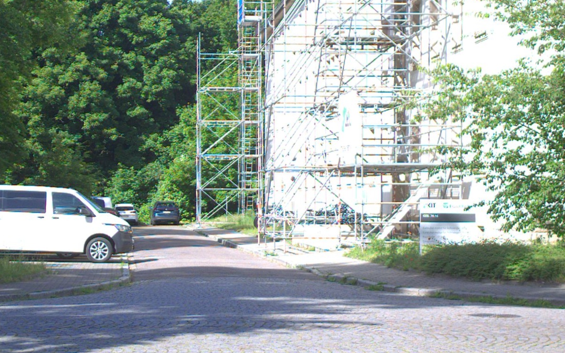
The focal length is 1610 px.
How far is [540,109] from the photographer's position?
1219 inches

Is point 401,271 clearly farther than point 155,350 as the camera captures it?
Yes

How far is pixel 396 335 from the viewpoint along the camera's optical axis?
718 inches

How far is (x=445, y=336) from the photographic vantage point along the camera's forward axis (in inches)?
727

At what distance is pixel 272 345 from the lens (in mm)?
17020

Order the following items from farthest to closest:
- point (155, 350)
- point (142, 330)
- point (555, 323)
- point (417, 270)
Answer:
point (417, 270)
point (555, 323)
point (142, 330)
point (155, 350)

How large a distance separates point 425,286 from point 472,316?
7.92m

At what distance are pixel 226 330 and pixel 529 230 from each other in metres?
14.3

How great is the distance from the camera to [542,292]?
27.8 meters

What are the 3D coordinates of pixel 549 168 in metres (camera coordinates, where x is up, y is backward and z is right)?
(0.17, -32.46, 5.34)

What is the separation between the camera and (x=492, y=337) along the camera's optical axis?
18364 millimetres

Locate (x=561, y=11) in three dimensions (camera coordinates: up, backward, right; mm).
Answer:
(3326, -32862, 5630)

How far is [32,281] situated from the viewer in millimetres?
30016

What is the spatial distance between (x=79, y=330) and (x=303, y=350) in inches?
120

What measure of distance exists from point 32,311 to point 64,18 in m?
49.6

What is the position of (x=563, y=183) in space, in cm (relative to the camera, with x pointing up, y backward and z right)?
(-12, -3068, 533)

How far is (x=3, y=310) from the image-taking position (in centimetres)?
2238

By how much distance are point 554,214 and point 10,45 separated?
3122 centimetres

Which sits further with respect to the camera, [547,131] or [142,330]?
[547,131]

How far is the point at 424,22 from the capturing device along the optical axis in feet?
168

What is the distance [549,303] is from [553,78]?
5.99 meters

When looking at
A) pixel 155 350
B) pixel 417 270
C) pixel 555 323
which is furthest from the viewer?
pixel 417 270
